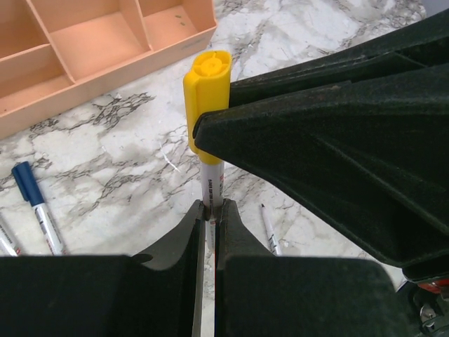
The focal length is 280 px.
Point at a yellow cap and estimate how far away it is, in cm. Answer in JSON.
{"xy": [208, 80], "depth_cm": 7.7}
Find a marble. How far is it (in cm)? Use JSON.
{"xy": [116, 168], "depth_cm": 28.1}
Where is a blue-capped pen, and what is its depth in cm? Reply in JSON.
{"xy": [22, 172], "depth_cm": 24.3}
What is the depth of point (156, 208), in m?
0.29
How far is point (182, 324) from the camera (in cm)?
6.0
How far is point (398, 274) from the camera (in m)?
0.39
